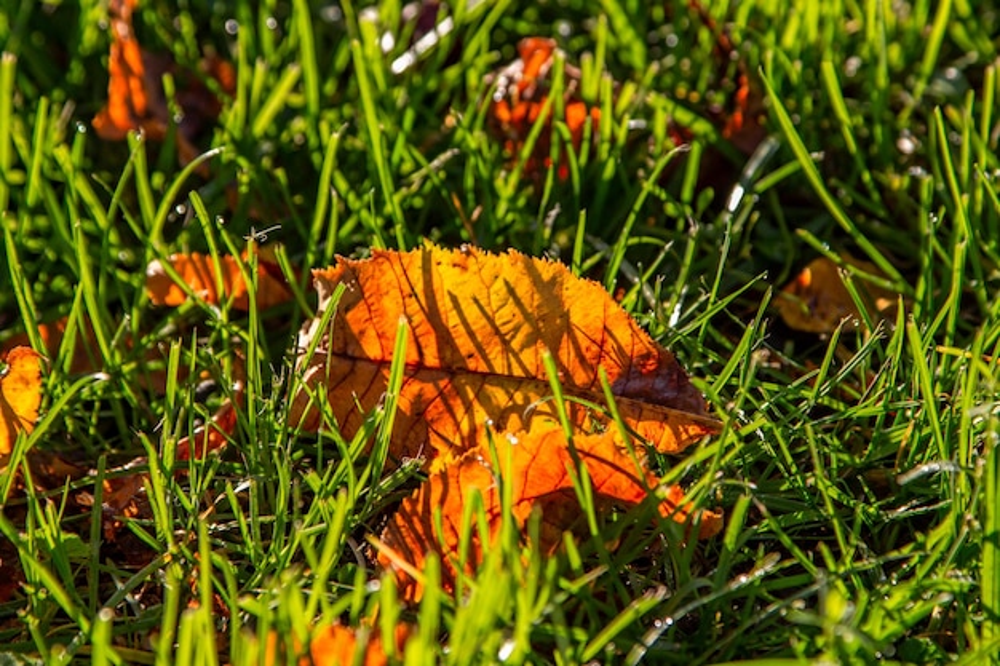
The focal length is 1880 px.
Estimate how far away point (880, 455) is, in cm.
32.5
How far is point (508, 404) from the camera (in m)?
0.321
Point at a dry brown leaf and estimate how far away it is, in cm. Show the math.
Pixel: (486, 352)
Edges: (304, 329), (697, 390)
Size in pixels = sqrt((697 - 304)^2 + (390 - 329)^2) = 398 px
Physical size: about 6.8 cm
Distance = focal length * physical size / size in pixels = 1880 * 6.8 / 398 = 32.1 cm
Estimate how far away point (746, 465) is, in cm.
31.8
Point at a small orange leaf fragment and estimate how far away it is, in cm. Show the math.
Pixel: (208, 283)
Edges: (146, 278), (288, 286)
Size in pixels = sqrt((288 - 146)^2 + (286 - 278)^2) = 142 px
Physical size: about 2.8 cm
Distance = focal length * physical size / size in pixels = 1880 * 2.8 / 142 = 37.1 cm
